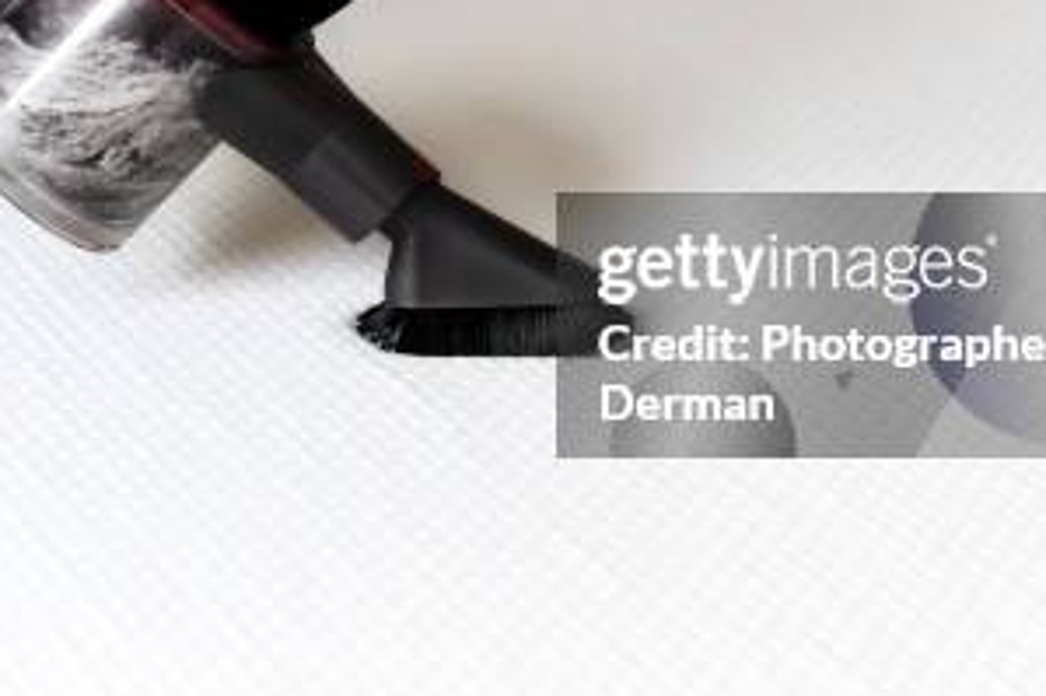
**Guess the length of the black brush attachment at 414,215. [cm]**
~20.1 centimetres

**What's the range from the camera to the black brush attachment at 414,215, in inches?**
~58.4 inches

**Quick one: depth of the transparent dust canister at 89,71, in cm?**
~143.9 centimetres

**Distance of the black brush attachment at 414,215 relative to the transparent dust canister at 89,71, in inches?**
~6.2 inches

